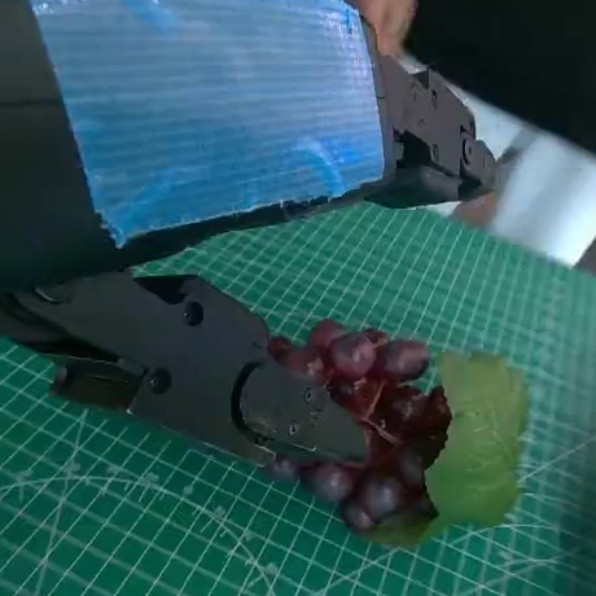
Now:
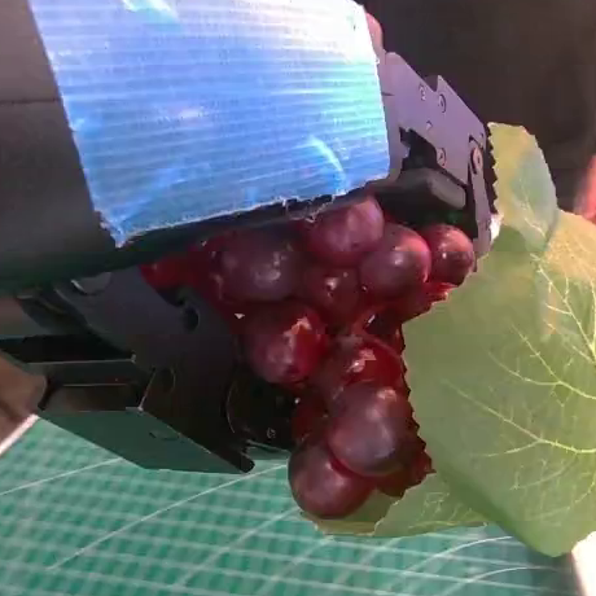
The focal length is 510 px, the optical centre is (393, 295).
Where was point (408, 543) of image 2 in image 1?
hidden
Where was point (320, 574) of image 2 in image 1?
hidden
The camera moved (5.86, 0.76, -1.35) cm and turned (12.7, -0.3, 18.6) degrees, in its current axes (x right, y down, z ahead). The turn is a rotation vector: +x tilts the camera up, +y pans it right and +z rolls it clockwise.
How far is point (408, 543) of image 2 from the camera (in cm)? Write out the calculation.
In image 1: hidden, so can't triangulate
Depth ≈ 23.4 cm
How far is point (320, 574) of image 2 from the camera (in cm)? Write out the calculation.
In image 1: hidden, so can't triangulate
Depth ≈ 22.1 cm
